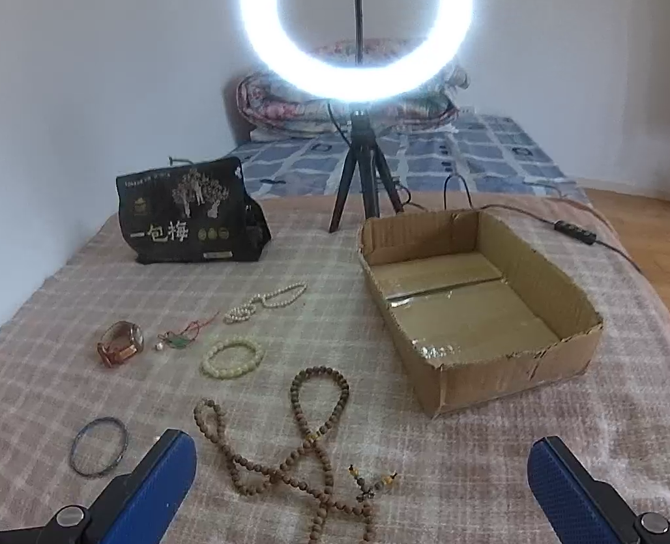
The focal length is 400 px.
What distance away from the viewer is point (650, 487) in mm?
201

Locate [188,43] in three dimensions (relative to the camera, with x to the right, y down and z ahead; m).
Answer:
(-0.443, -0.695, 1.010)

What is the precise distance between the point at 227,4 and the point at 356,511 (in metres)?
1.530

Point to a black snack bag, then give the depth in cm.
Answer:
(189, 219), 57.2 cm

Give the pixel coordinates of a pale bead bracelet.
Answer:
[233, 357]

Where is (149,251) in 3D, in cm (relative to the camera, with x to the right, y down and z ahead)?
(-30.2, -3.9, 60.5)

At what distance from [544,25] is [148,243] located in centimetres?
171.2

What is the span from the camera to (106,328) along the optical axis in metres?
0.468

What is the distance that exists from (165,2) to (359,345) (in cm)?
108.1

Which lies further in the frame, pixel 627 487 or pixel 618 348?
pixel 618 348

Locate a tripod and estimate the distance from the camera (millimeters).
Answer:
[359, 4], 398 millimeters

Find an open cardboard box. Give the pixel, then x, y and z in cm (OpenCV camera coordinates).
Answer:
(476, 307), at (15.3, 3.7, 41.3)

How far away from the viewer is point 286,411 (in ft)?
1.081

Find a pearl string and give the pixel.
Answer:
(266, 302)

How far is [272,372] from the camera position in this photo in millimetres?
372

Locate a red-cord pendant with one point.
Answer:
(183, 337)

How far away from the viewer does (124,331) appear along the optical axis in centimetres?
42.8

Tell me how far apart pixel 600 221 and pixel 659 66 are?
57.32 inches

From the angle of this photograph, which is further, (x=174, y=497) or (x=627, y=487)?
(x=627, y=487)

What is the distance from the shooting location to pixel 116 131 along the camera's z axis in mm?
794

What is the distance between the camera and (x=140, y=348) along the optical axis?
1.385 feet

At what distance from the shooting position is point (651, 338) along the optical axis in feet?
1.098
